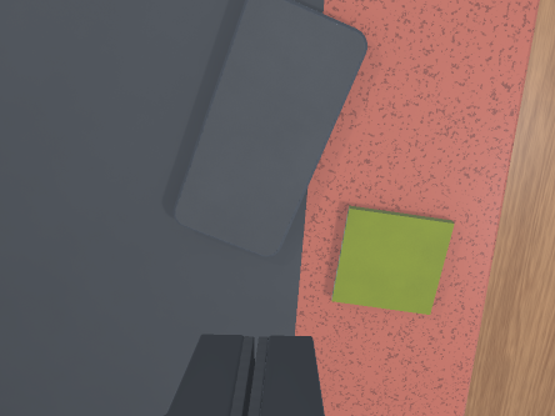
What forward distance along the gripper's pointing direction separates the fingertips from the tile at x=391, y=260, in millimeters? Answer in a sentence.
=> Depth-wise, along the approach, the tile at x=391, y=260 lies in front of the fingers by 233 mm.
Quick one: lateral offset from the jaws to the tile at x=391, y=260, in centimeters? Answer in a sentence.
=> Relative to the jaws, the side-to-side position of the tile at x=391, y=260 is 7 cm to the right.
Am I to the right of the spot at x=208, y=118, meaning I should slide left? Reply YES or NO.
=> YES
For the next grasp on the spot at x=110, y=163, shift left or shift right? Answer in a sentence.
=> From the hand's current position, the spot at x=110, y=163 is to the left.
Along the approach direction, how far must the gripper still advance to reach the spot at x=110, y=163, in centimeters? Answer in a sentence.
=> In the gripper's forward direction, the gap from the tips to the spot at x=110, y=163 measures 24 cm.
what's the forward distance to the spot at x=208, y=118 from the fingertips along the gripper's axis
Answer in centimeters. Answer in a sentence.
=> The gripper's remaining advance to be level with the spot at x=208, y=118 is 24 cm.
